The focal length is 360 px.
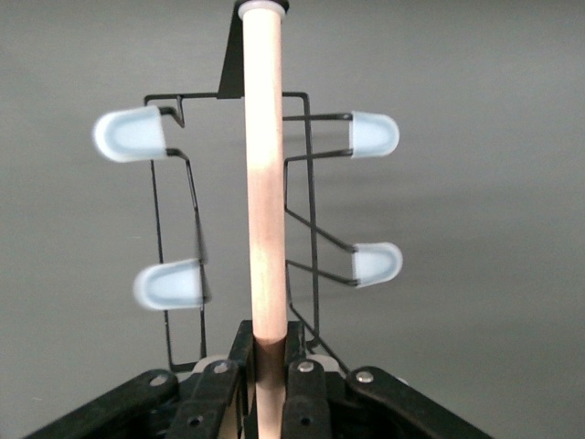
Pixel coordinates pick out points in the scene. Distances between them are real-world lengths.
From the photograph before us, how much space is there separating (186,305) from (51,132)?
500 mm

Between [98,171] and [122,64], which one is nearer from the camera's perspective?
[122,64]

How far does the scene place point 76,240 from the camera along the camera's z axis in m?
0.563

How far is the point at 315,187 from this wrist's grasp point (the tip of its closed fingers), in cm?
40.0

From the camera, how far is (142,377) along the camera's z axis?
0.113m

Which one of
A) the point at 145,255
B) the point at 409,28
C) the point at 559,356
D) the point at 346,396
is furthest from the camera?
the point at 559,356

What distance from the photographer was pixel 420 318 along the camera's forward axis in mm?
604

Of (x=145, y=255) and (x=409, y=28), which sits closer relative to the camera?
(x=409, y=28)

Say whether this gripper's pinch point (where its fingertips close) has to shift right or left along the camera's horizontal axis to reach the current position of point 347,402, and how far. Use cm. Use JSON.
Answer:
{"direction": "right", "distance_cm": 2.6}

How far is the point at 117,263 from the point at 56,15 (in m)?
0.363

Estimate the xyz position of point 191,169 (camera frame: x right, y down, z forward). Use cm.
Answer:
(-15.7, -8.1, 53.5)

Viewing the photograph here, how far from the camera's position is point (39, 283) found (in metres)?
0.581

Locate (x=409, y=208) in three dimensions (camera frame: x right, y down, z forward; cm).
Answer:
(17.8, -2.4, 55.3)

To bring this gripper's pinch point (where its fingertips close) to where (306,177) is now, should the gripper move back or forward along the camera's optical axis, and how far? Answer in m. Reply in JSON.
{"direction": "forward", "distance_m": 0.376}

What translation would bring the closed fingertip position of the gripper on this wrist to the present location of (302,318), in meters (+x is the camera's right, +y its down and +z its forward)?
(0.022, 0.099, 0.435)

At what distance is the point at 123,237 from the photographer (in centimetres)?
56.2

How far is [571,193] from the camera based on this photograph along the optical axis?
54.9 cm

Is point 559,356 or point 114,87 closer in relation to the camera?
point 114,87

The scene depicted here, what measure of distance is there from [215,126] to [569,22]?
1.682 ft

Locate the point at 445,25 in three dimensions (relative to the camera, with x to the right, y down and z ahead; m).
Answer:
(0.208, -0.274, 0.485)

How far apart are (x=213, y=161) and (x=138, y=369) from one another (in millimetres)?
397

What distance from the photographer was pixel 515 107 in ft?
1.686

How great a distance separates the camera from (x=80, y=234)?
56.0cm

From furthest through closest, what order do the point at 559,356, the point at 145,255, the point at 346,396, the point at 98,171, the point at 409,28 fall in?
the point at 559,356, the point at 145,255, the point at 98,171, the point at 409,28, the point at 346,396

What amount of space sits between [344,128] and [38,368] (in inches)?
26.27

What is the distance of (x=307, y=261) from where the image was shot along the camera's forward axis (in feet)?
1.888

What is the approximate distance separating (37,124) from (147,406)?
22.35 inches
